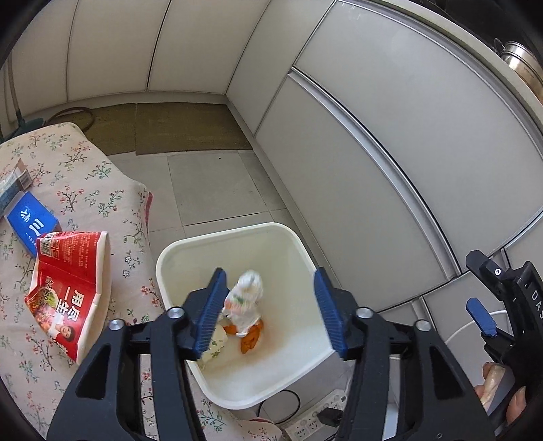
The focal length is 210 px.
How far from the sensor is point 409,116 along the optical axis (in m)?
0.320

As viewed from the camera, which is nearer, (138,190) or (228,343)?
(138,190)

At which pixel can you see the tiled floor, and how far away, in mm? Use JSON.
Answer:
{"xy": [210, 190], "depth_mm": 656}

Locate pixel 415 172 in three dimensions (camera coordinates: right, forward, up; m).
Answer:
(0.291, 0.340, 0.100)

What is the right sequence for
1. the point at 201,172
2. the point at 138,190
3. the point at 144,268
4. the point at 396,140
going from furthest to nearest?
1. the point at 201,172
2. the point at 396,140
3. the point at 138,190
4. the point at 144,268

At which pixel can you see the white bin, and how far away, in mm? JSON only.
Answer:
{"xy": [238, 234], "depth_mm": 300}

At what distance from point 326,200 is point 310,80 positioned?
0.355 metres

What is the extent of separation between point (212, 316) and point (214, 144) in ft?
2.658

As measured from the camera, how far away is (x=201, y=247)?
0.890ft

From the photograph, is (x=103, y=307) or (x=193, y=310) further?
(x=103, y=307)

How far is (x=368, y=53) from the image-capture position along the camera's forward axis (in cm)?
33.7

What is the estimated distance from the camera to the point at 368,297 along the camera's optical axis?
476 millimetres

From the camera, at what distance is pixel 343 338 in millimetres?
68

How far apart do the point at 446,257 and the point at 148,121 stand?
1.067 meters

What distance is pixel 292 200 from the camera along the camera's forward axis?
711mm

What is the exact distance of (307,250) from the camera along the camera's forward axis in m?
0.683

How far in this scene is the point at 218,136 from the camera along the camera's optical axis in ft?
2.701

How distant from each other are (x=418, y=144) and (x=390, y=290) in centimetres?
33.5

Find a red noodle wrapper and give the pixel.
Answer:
(68, 292)

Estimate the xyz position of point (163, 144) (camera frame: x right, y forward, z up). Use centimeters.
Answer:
(-40.3, 66.8, 29.0)
